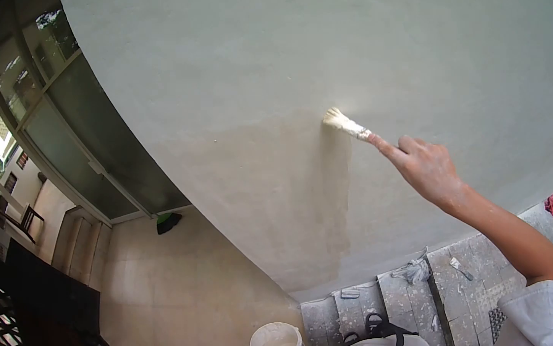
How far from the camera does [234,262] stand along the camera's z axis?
225.5 cm

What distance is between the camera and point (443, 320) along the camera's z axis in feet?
2.989

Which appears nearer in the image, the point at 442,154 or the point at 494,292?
the point at 442,154

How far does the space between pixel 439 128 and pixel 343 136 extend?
0.744 feet

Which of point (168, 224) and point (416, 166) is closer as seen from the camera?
point (416, 166)

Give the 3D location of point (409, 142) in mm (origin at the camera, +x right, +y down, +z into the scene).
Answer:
(179, -44, 281)

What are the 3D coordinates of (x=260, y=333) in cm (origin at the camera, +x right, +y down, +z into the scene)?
(-7.9, 59.8, 73.8)

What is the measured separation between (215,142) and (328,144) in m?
0.210

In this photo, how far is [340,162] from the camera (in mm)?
487

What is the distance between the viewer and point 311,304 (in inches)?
63.63

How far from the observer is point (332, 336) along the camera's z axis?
1399 millimetres

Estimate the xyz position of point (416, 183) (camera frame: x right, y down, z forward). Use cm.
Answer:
(18.5, 1.2, 27.2)

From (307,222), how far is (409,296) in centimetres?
106.7

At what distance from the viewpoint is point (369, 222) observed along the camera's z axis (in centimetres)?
72.3

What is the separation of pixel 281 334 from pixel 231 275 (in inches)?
60.63

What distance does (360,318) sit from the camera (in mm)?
1281

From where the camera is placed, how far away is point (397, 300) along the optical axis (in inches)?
45.33

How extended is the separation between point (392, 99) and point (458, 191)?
0.652ft

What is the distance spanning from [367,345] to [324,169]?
0.475 meters

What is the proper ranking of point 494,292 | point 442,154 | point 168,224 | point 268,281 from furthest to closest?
point 168,224 → point 268,281 → point 494,292 → point 442,154

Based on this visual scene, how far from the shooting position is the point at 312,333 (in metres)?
1.452

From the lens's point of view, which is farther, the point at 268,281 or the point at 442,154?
the point at 268,281

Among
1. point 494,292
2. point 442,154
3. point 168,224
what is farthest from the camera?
point 168,224
